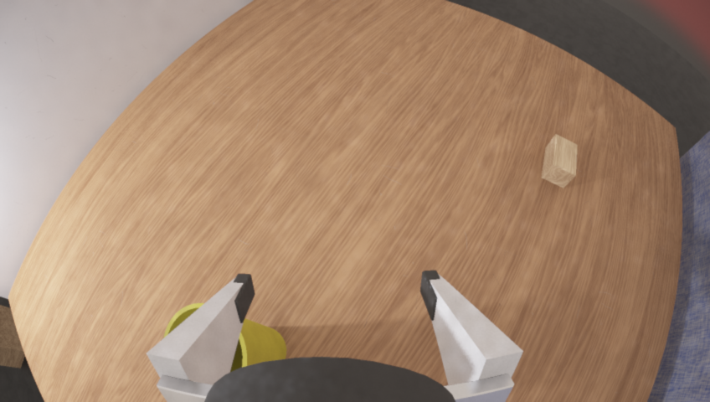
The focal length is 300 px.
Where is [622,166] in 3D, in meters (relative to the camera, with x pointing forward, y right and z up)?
(0.306, 0.386, 0.050)

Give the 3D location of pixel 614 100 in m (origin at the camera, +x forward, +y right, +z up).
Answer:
(0.359, 0.450, 0.174)

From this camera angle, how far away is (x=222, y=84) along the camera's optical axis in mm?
422

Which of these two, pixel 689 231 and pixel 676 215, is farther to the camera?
pixel 689 231

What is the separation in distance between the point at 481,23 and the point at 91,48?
0.699m

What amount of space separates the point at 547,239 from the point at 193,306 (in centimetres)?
33.6

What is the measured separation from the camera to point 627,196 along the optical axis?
0.287 metres

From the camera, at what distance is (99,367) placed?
0.795 ft

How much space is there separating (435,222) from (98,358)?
460mm

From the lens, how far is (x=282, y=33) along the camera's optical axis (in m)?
0.468

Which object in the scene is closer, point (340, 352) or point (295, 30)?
point (340, 352)

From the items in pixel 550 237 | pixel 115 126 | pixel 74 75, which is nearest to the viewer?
pixel 550 237

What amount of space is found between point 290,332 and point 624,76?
2.881 meters

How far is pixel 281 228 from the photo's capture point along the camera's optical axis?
1.013 feet

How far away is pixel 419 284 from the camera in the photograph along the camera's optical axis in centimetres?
27.3

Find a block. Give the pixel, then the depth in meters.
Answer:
(560, 161), 0.280 meters

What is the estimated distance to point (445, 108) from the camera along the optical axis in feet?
1.187

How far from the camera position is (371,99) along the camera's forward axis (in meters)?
0.377
